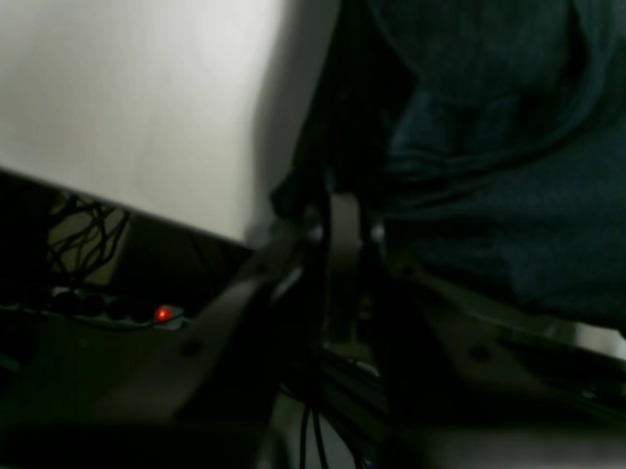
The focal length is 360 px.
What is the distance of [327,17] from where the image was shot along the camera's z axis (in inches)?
5.51

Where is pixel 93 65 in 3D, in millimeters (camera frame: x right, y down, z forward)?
(-64, -50, 108)

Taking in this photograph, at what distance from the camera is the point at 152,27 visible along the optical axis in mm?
115

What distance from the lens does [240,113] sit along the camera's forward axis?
0.125 metres

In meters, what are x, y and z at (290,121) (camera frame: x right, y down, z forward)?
(-0.008, -0.041, 0.131)

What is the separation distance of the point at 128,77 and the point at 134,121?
1.4 centimetres

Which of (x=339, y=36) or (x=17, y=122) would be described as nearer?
(x=17, y=122)

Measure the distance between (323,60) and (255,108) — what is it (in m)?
0.034

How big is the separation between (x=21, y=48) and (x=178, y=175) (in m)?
0.051

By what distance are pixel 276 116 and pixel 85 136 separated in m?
0.060

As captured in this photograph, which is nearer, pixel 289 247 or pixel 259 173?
pixel 289 247

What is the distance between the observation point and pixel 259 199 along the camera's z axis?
12.6 cm

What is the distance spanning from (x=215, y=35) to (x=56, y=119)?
0.056m

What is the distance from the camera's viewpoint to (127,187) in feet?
0.364

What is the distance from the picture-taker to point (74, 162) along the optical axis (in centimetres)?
10.6

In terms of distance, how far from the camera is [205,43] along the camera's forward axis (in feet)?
0.398

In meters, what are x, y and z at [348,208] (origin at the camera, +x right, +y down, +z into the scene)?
(0.011, -0.008, 0.108)

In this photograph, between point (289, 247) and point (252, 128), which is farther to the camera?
point (252, 128)

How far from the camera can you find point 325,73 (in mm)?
133

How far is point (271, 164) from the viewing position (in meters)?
0.128
